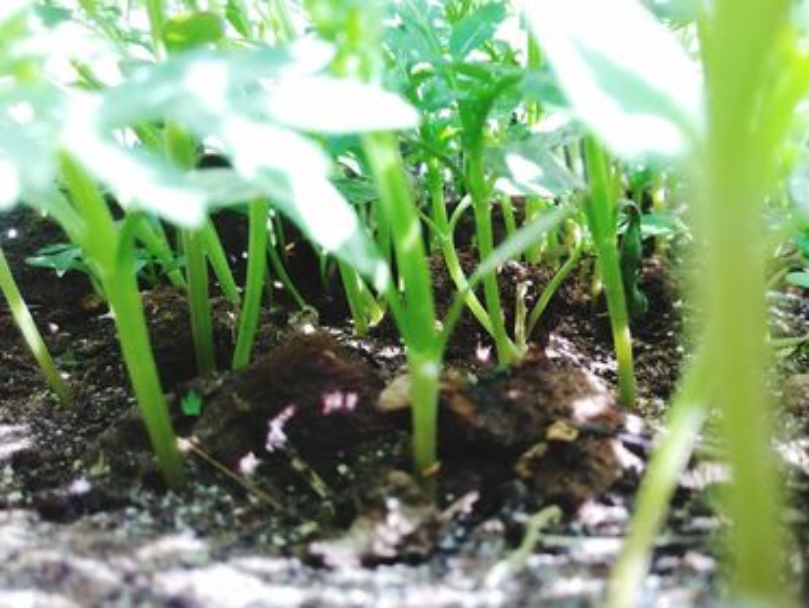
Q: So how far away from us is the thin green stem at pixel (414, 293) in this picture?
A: 24.2 cm
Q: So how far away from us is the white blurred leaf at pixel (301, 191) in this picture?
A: 21.4 cm
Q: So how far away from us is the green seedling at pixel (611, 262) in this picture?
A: 28.7 cm
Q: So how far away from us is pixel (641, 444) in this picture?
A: 25.7 cm
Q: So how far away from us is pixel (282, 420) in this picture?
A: 26.7 cm
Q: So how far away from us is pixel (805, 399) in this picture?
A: 29.6 cm
